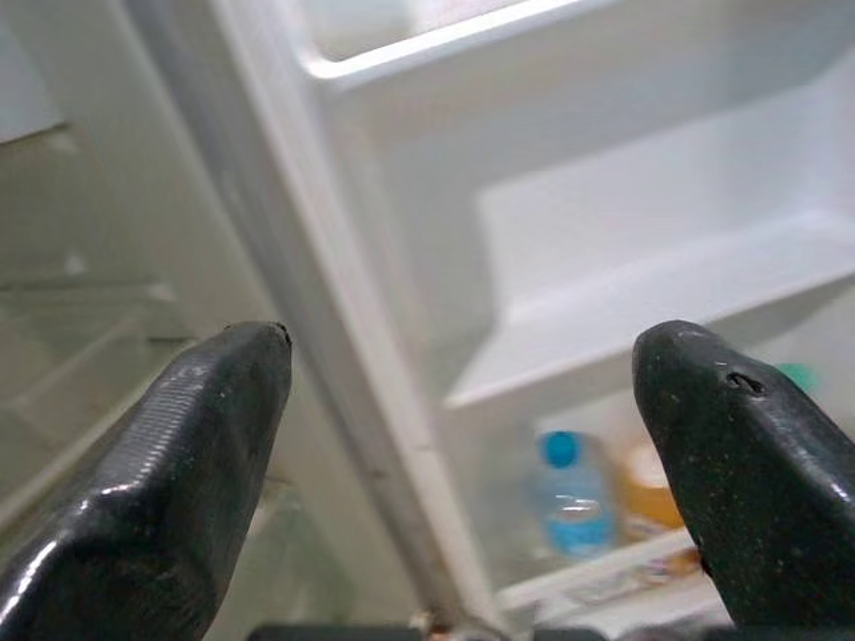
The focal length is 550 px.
1. Give me the width of the bottle at (577,510), please. A rough figure will do.
6 cm
2. Estimate the distance that separates the blue cap at (559,446) and the bottle at (577,510). A rough figure will do.
6 cm
